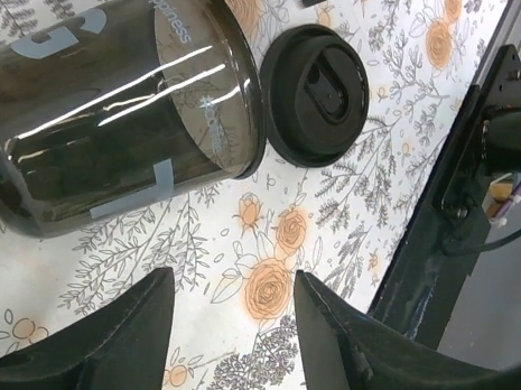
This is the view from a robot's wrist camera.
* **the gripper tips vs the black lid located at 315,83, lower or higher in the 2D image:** Lower.
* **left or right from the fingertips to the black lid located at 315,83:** Right.
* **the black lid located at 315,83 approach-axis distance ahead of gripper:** 6.1 inches.
